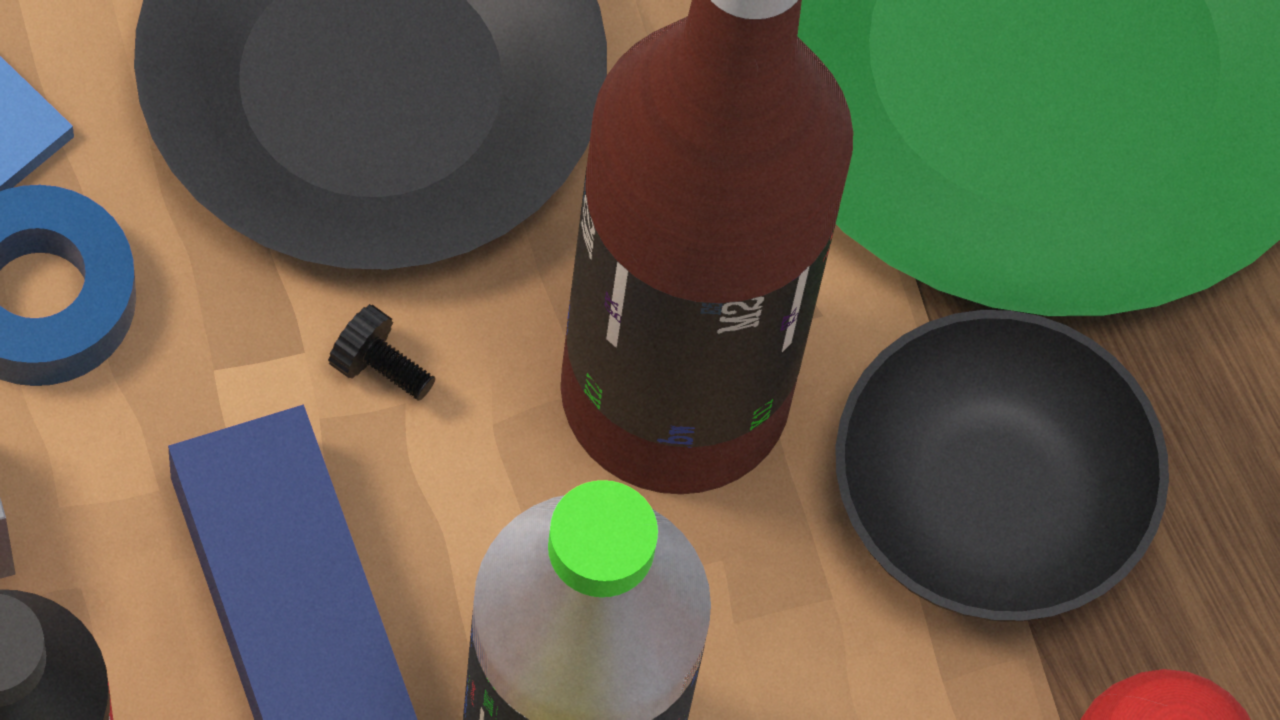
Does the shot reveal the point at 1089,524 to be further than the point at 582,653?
Yes

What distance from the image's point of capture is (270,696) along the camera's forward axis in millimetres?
1393

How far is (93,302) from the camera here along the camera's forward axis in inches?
57.14

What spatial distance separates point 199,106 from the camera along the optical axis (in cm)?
149.0

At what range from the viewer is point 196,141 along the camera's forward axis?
148.1 centimetres

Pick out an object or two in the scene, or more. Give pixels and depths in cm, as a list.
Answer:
- bolt (377, 353): 145.5 cm

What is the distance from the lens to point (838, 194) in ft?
4.27

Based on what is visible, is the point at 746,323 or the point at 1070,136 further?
the point at 1070,136

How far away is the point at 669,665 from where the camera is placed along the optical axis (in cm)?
128.9

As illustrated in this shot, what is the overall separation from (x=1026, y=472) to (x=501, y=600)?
0.24 metres

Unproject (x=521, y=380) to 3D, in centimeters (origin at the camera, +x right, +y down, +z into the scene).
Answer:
(-3.9, 0.7, 147.1)

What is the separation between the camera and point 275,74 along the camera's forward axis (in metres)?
1.51

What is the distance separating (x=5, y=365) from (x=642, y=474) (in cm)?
20.8

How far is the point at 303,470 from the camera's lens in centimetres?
142.4

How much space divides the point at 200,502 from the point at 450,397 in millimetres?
97

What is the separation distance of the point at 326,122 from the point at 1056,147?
0.24 metres

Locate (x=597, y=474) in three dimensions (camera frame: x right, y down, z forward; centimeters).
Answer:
(-1.4, 3.7, 145.9)

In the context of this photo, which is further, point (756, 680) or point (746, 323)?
point (756, 680)
